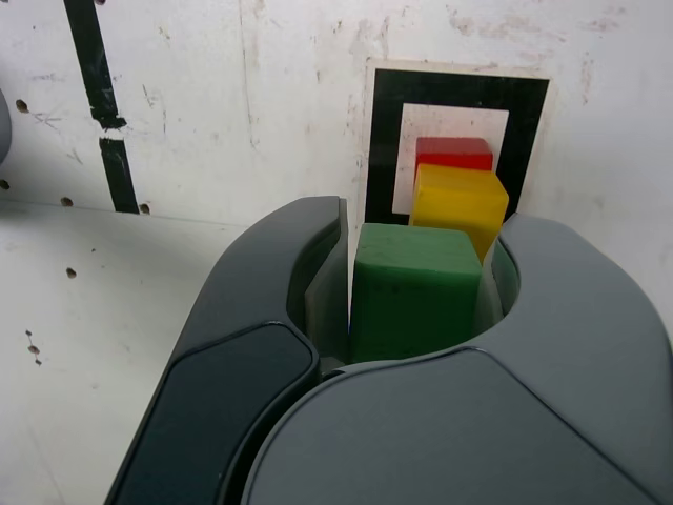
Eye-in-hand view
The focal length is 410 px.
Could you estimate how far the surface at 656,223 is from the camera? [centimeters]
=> 25.2 cm.
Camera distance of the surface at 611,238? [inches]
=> 10.3 in.
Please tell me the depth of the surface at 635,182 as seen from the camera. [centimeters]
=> 24.4 cm.
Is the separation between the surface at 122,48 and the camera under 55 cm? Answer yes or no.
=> Yes.
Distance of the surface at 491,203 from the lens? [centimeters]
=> 17.9 cm.
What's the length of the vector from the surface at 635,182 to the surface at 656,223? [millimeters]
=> 32 mm.
